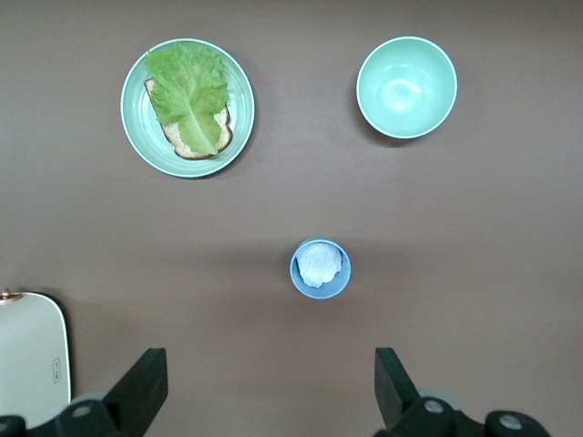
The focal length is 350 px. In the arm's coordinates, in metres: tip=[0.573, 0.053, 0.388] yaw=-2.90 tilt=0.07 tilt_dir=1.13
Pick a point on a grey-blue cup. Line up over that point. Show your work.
Grey-blue cup: pixel (321, 269)
Where the gripper would land: (298, 226)
Offset right in the picture ≈ 0.033 m
Offset up in the picture ≈ -0.053 m
Picture right, in the arm's axes = (cos(yaw), sin(yaw)) = (cos(-2.90), sin(-2.90)) = (-0.971, -0.239)
Picture up, in the arm's axes = (-sin(yaw), cos(yaw)) = (0.239, -0.971)
Move = offset right · picture right + offset up · picture up = 0.033 · (-0.971, -0.239) + (-0.053) · (0.239, -0.971) = (-0.045, 0.044) m
New position = tip + move = (0.573, 0.053) + (-0.045, 0.044) = (0.528, 0.097) m
Length of the move = √((-0.045)² + 0.044²) = 0.063 m
Already lined up (within 0.02 m)? 0.063 ≥ 0.02, so no
